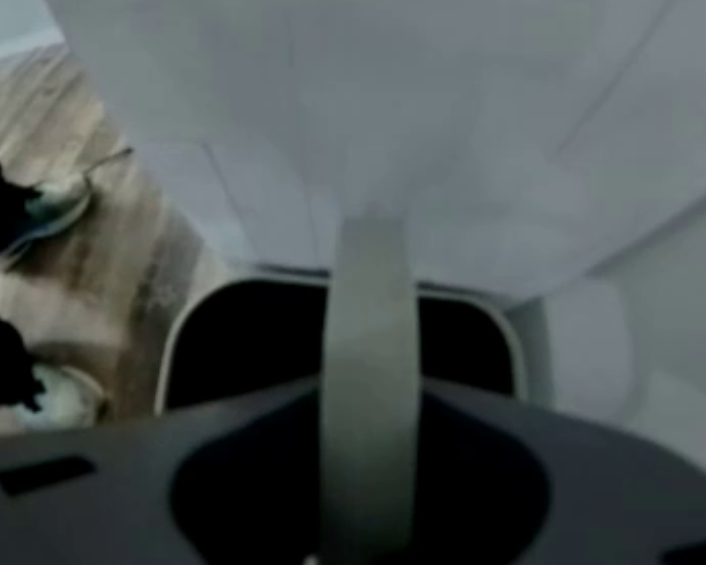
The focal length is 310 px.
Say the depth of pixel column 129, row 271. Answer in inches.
19.0 inches
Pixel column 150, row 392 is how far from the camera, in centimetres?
43.6 centimetres
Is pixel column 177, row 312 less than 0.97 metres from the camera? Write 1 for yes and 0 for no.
1
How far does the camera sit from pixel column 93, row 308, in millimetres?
458 millimetres
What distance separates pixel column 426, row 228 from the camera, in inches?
5.8 inches
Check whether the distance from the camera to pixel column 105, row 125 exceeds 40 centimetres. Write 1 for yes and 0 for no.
1
